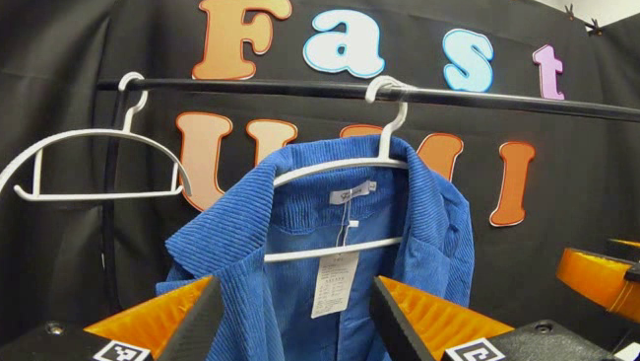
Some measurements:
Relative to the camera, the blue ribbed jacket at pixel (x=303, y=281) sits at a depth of 0.307 m.
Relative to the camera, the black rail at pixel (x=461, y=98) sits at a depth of 0.287 m.
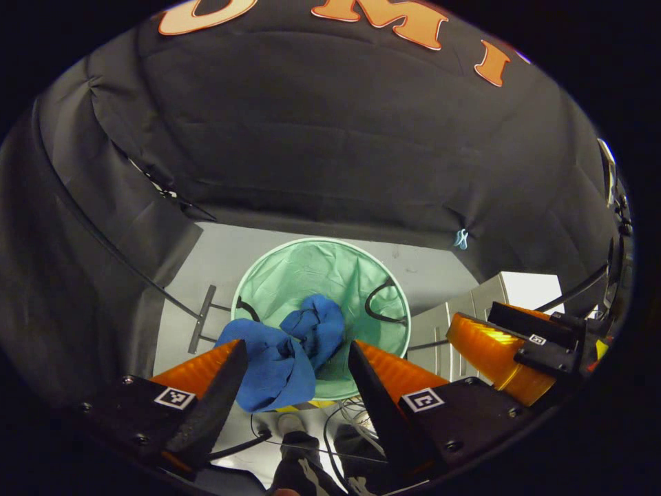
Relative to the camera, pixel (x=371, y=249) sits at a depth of 1.028 m.
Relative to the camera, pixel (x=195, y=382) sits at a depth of 0.073 m.
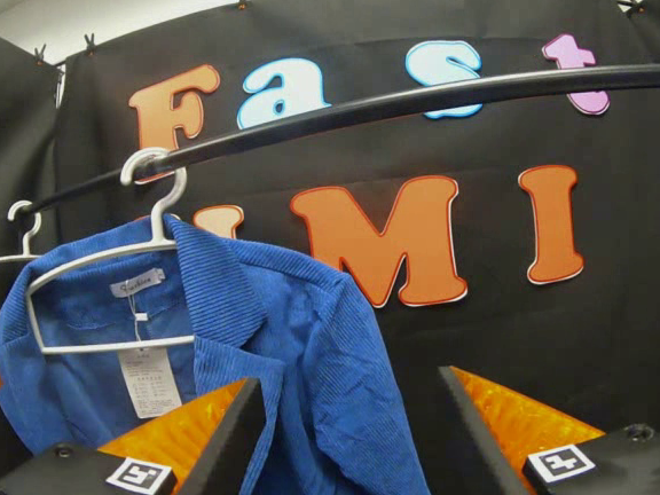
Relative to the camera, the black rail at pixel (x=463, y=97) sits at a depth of 0.198 m.
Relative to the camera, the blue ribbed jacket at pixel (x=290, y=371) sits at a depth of 0.322 m.
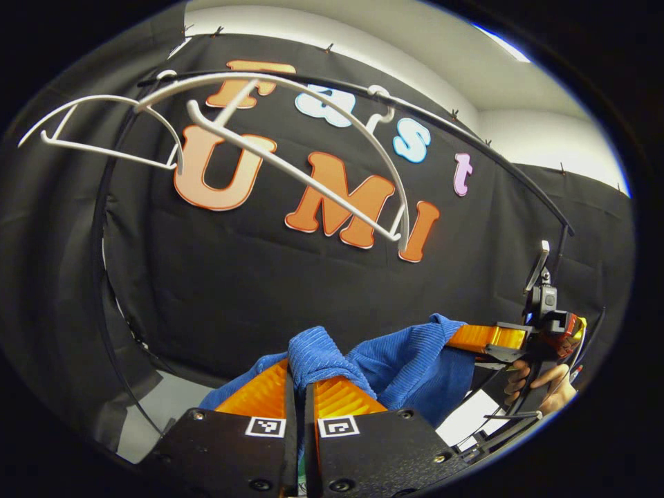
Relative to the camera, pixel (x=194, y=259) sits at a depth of 0.669 m.
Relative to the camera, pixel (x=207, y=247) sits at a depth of 0.671 m.
